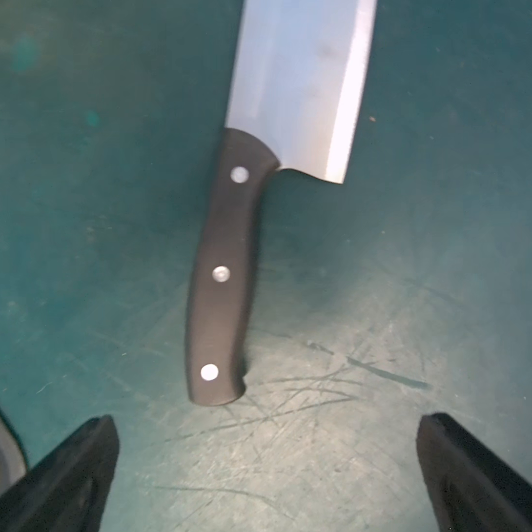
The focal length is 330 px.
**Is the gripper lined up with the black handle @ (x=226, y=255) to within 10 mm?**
Nope.

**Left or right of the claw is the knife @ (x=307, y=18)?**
Right.

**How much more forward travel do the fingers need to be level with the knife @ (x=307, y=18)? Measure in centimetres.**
14 cm.

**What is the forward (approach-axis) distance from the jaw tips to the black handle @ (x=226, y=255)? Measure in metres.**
0.09 m.

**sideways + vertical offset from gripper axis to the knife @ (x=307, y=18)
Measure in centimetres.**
2 cm right / 12 cm up.

